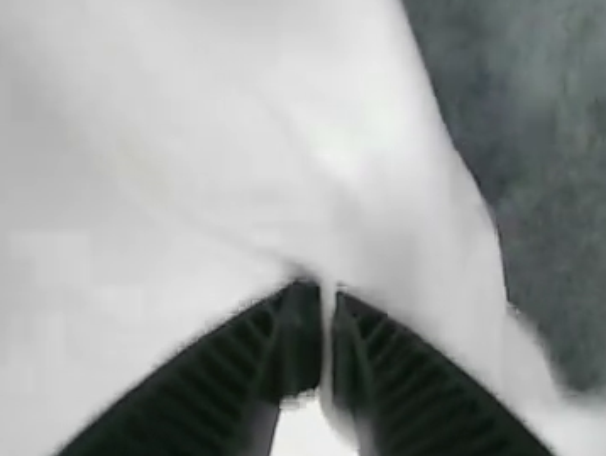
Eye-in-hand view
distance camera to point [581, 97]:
14.8 cm
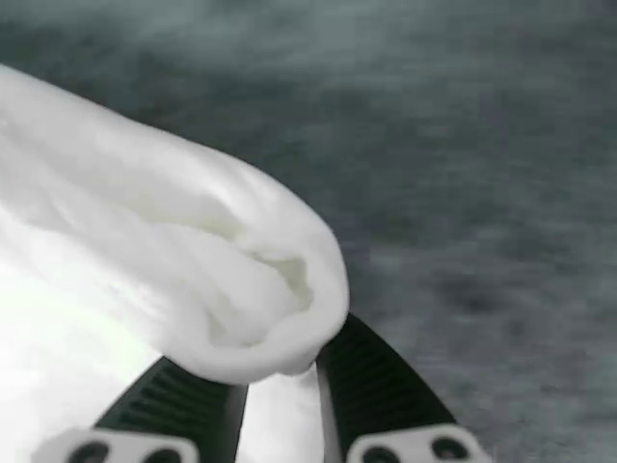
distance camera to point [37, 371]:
16.0 cm
